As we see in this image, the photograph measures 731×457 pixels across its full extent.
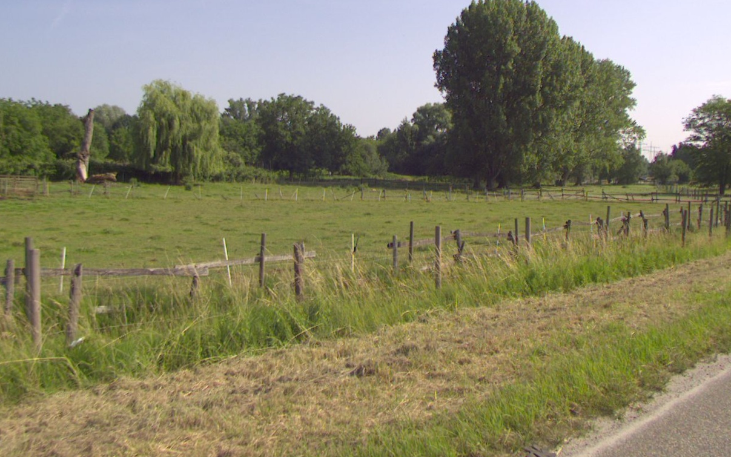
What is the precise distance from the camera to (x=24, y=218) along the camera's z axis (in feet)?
111

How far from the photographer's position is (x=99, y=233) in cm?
2850

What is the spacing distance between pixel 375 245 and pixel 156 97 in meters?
56.6

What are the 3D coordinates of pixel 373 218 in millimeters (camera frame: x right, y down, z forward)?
(545, -652, 41300)

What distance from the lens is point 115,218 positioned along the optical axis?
36607 millimetres

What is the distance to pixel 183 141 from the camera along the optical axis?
73774 millimetres

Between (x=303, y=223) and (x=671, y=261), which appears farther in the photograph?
(x=303, y=223)

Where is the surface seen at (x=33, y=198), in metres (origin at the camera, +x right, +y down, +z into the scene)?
(-25.91, -2.18, 45.33)

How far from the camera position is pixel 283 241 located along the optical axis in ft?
86.5

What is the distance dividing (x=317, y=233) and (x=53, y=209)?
843 inches

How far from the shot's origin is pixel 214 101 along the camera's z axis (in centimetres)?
7672

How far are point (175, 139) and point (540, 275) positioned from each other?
67.2m

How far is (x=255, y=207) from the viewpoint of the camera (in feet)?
161

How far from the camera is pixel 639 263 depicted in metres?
14.5

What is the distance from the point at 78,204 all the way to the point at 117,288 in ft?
113

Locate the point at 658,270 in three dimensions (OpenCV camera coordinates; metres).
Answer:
(7.14, 0.97, 15.30)

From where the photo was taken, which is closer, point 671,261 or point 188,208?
point 671,261

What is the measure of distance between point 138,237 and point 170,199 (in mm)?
27793

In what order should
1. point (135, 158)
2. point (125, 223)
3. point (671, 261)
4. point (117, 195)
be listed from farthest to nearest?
point (135, 158) → point (117, 195) → point (125, 223) → point (671, 261)

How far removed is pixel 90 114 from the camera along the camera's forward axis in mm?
67397

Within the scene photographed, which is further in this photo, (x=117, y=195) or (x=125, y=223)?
(x=117, y=195)

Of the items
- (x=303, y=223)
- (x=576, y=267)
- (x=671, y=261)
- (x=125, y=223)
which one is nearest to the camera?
(x=576, y=267)

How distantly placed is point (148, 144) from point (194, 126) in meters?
6.27
